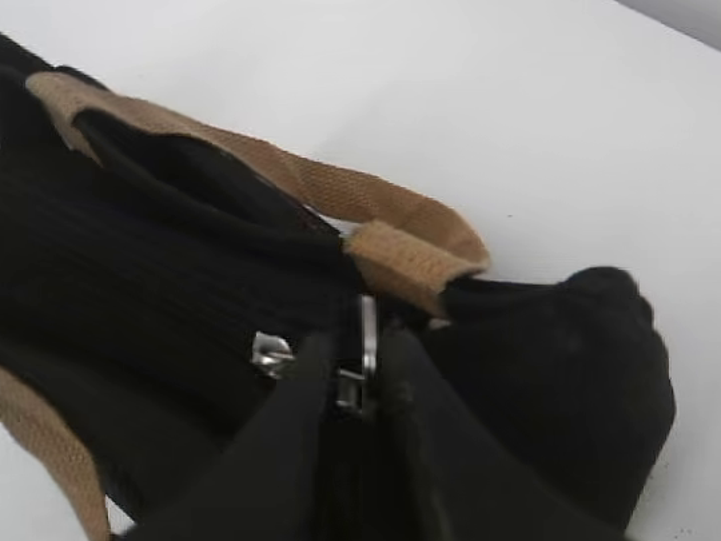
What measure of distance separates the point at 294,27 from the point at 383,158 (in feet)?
0.401

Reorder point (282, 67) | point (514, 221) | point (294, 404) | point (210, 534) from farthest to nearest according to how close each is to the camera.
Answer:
point (282, 67) > point (514, 221) > point (294, 404) > point (210, 534)

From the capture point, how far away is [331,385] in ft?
0.342

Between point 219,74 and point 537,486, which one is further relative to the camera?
point 219,74

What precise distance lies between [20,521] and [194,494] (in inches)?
13.17

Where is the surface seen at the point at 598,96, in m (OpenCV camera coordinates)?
(0.127, -0.093, 0.347)

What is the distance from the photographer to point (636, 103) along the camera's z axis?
0.340 m

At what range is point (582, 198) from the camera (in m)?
0.331

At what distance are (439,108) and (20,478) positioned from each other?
305mm

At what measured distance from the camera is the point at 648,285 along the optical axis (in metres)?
0.306

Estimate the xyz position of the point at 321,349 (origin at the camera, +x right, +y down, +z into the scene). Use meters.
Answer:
(-0.006, 0.013, 0.109)

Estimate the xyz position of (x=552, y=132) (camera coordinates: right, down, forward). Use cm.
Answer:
(10.2, -7.3, 34.8)

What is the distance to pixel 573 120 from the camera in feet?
1.136

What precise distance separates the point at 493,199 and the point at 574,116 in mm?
63

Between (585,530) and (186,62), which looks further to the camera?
(186,62)

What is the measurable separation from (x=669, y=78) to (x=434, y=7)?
14.3cm

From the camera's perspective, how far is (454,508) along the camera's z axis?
69 mm

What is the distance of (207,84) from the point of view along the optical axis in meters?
0.427

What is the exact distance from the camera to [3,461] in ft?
1.196

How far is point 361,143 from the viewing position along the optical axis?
37.8 centimetres

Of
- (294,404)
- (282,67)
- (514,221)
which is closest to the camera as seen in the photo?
(294,404)

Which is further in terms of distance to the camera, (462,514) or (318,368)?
(318,368)

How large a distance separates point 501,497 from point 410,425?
0.73 inches
